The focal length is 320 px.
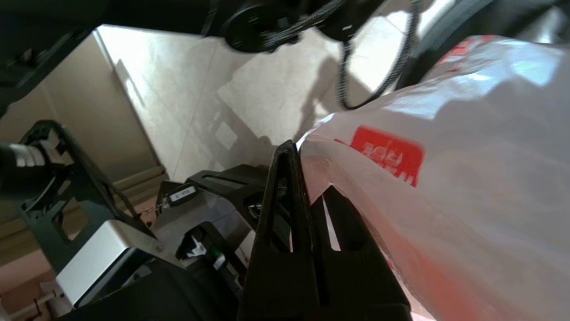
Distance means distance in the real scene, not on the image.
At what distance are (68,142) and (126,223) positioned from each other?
0.166 meters

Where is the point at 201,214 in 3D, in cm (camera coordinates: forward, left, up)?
(58.1, 15.3, -9.8)

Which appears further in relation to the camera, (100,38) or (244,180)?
(100,38)

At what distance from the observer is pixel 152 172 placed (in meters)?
1.135

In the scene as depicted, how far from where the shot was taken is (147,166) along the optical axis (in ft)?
3.832

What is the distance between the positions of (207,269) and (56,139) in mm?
313

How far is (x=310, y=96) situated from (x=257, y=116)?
0.153 metres

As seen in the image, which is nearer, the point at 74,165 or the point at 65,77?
the point at 74,165

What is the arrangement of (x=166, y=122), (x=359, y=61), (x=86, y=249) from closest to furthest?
(x=86, y=249) < (x=359, y=61) < (x=166, y=122)

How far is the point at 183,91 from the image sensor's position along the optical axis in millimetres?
911

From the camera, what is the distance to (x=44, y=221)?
1.538 ft

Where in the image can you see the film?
[452,193]

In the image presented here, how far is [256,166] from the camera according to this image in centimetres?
80.8

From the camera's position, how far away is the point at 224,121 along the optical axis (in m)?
0.831

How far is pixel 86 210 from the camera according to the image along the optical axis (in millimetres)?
450

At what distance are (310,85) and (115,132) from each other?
2.633 ft

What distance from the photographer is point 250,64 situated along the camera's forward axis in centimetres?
72.8

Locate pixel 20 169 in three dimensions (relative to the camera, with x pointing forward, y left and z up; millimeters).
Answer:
(422, 360, -12)
